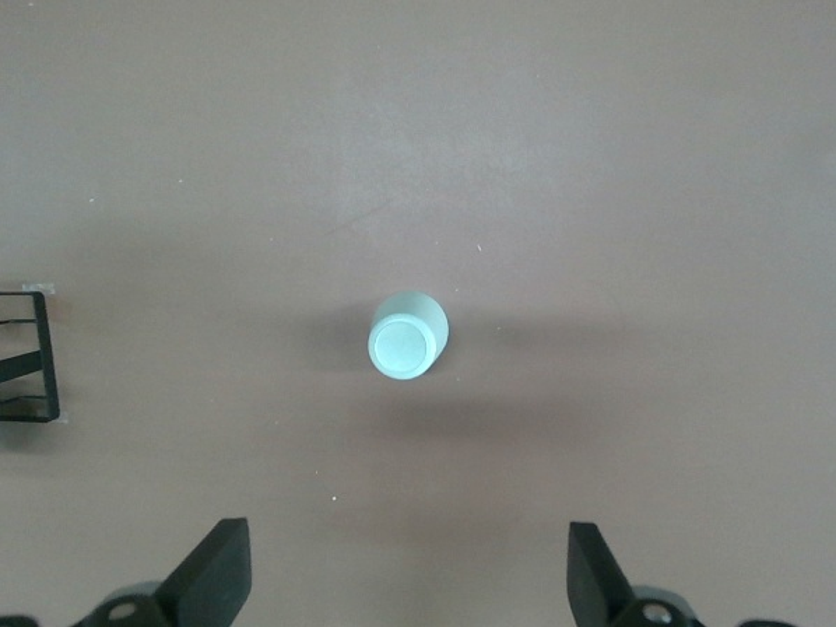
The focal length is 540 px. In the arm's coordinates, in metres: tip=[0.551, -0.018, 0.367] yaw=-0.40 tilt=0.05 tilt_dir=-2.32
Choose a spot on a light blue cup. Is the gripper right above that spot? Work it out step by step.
Light blue cup: at (408, 335)
Spot straight below the gripper: (441, 346)
Error right in the image ≈ -0.027 m
Error up in the image ≈ 0.015 m
Image right, in the arm's axes = (cos(yaw), sin(yaw)) = (cos(-0.40), sin(-0.40)) = (0.921, -0.389)
Image up, in the arm's axes = (-sin(yaw), cos(yaw)) = (0.389, 0.921)
Move = error right × image right + error up × image up = -0.027 × (0.921, -0.389) + 0.015 × (0.389, 0.921) = (-0.019, 0.024) m
Goal = tip + move = (0.551, -0.018) + (-0.019, 0.024) = (0.532, 0.006) m
Distance to move = √((-0.019)² + 0.024²) = 0.031 m
Lined up (within 0.02 m)? 0.031 ≥ 0.02, so no
